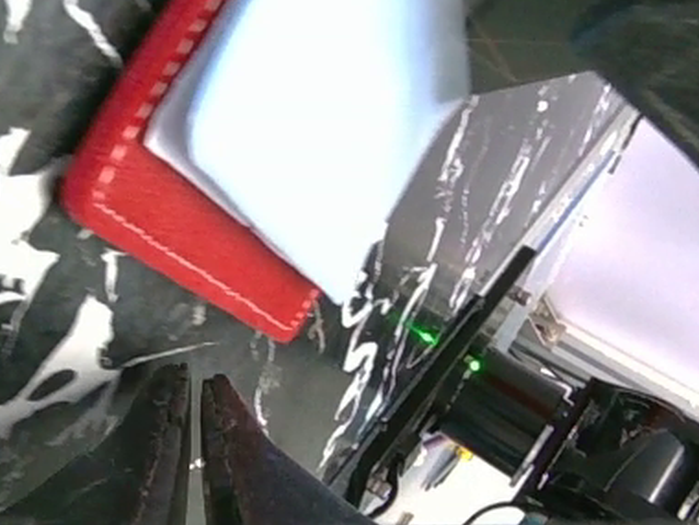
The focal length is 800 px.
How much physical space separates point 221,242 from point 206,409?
0.030 m

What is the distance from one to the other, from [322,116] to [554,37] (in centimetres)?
6.3

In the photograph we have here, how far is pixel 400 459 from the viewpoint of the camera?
461 millimetres

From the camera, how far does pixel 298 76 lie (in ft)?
0.364

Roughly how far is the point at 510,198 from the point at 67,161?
30.9 cm

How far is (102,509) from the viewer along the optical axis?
0.078 m

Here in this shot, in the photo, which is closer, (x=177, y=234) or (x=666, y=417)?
(x=177, y=234)

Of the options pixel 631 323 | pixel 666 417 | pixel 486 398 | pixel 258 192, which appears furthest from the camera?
pixel 631 323

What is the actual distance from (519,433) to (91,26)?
42.1 centimetres

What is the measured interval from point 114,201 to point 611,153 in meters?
0.610

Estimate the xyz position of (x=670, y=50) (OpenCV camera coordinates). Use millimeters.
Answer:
(46, -31, 126)

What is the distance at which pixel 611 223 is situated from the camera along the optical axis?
747 millimetres

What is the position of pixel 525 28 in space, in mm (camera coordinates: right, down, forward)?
(33, -45, 164)

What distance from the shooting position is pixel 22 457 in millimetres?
117

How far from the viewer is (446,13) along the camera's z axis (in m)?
0.152

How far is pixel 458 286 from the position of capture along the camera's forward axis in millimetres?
387

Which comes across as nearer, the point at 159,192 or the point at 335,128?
the point at 159,192

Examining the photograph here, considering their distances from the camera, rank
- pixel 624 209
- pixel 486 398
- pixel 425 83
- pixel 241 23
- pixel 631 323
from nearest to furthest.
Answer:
pixel 241 23
pixel 425 83
pixel 486 398
pixel 624 209
pixel 631 323

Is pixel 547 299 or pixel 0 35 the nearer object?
pixel 0 35

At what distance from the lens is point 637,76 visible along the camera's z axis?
131 millimetres

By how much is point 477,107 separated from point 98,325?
0.160 metres

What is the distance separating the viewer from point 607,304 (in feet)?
2.669

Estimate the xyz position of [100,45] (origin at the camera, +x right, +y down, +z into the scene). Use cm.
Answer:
(-2.8, -2.5, 8.7)
